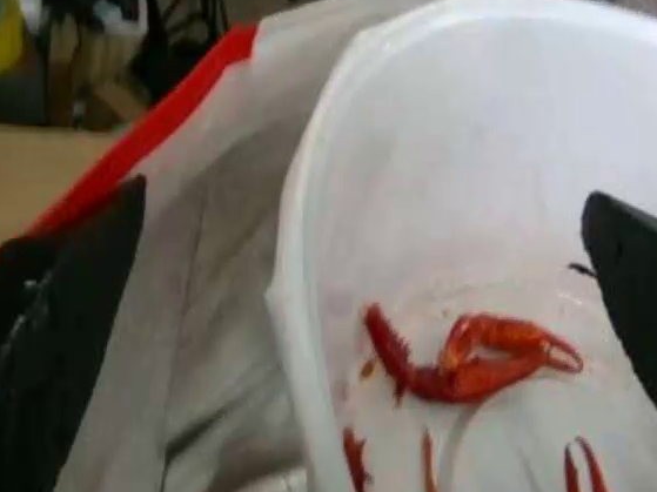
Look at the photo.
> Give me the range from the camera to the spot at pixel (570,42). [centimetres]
Roughly 19.7 centimetres from the viewpoint.
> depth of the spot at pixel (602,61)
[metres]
Close to 0.201 metres.
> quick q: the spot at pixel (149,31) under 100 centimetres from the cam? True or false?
False.
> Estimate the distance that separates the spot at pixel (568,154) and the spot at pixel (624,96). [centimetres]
Approximately 2.4 centimetres.
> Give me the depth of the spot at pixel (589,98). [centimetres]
20.7 centimetres, roughly.
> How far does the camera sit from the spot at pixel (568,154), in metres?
Around 0.216 metres.
